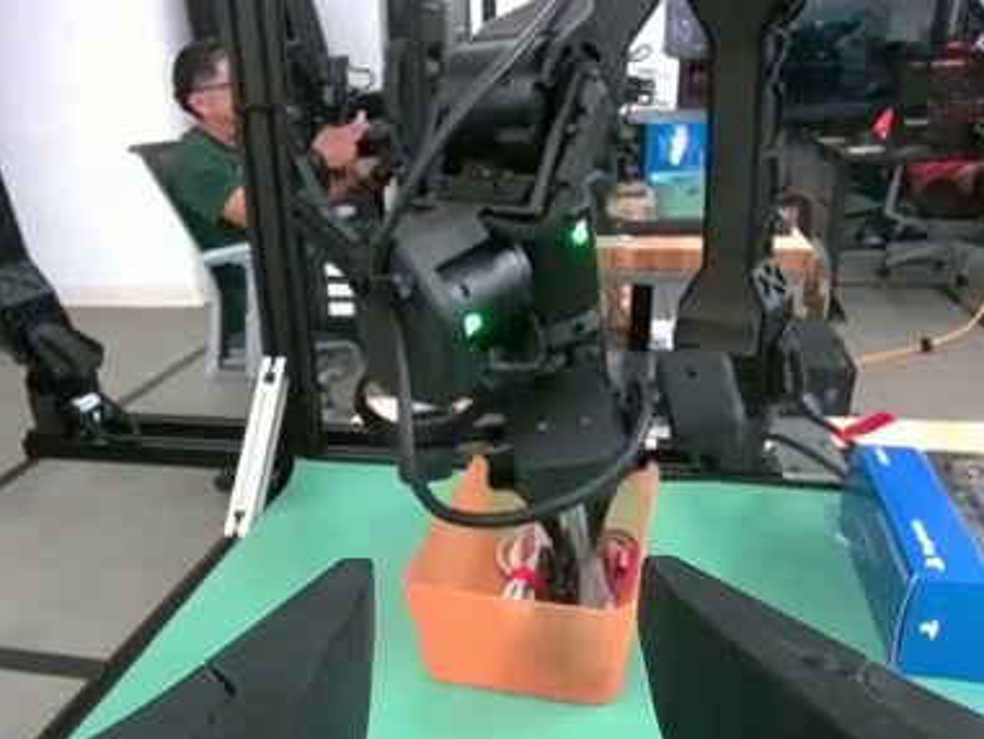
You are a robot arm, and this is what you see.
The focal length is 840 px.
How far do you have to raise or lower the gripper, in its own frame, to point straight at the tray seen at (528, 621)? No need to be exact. 17 centimeters down
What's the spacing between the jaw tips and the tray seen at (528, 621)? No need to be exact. approx. 33 centimeters
